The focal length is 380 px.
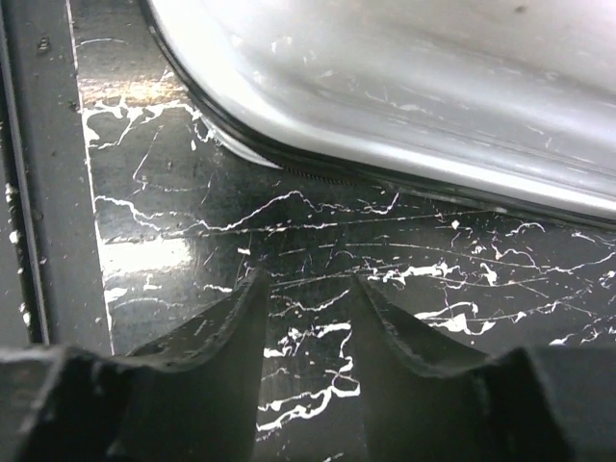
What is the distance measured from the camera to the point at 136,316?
24.5 cm

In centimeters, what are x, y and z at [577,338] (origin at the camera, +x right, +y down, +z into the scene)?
(24.2, 9.4, 33.8)

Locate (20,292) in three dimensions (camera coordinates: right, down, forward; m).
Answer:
(-0.177, 0.035, 0.227)

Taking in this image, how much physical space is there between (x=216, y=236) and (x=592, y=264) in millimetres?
330

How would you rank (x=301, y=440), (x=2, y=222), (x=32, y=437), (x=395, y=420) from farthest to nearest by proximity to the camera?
(x=301, y=440), (x=2, y=222), (x=395, y=420), (x=32, y=437)

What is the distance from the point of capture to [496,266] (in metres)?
0.311

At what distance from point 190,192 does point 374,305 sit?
0.179m

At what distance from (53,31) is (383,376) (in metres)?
0.271

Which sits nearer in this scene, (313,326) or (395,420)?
(395,420)

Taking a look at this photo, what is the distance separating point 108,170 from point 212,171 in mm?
64

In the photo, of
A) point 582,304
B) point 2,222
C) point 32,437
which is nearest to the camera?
point 32,437

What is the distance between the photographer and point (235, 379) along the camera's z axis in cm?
8.7

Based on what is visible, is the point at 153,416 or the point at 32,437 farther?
the point at 153,416

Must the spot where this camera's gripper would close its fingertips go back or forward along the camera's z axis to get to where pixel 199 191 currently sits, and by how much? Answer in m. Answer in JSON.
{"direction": "forward", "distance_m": 0.101}

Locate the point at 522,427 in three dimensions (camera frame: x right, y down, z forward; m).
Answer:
(0.019, 0.018, 0.034)

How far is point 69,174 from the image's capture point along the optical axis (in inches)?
9.18

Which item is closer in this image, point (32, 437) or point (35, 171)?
point (32, 437)

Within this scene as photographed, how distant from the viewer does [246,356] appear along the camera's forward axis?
0.102 m

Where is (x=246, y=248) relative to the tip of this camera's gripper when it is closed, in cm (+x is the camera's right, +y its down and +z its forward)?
(-4.3, -1.0, 11.1)

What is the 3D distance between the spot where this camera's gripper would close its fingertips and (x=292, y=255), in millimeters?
120

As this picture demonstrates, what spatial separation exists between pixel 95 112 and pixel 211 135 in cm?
7.1

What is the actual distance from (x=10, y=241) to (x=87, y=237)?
4.1 centimetres

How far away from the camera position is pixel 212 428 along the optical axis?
2.74 inches

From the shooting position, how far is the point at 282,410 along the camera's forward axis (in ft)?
0.895

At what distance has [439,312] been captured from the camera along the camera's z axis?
300 mm

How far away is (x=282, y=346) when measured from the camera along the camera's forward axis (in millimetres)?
270

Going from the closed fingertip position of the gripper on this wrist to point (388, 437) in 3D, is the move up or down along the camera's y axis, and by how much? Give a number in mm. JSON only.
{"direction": "down", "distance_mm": 22}
